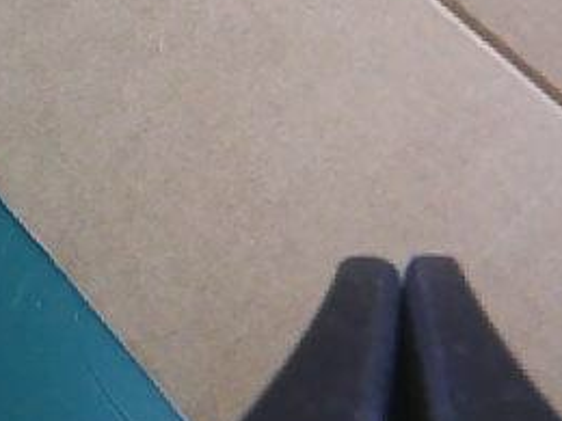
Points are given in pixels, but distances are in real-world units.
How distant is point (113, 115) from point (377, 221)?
0.065m

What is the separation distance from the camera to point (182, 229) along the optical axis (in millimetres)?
236

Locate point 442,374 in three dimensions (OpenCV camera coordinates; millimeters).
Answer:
(14, 14, 93)

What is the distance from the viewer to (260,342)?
0.747 ft

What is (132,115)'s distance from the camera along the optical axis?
246 millimetres

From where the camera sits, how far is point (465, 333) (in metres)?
0.100

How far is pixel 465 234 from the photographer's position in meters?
0.225

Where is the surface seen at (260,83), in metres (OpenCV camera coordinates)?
(-0.005, -0.029, 0.242)

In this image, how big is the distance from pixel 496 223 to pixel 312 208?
0.129 ft

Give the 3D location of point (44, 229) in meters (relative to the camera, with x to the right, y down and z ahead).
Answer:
(-0.051, 0.004, 0.245)

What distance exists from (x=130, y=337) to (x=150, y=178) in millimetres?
34

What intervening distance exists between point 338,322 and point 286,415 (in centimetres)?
1.6

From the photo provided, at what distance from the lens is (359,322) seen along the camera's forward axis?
102 mm

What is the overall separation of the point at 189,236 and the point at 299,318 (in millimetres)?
30

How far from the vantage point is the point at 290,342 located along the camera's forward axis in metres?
0.226

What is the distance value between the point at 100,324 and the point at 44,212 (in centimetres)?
2.8

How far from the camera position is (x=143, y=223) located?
0.784 ft

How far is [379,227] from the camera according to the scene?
0.229 metres
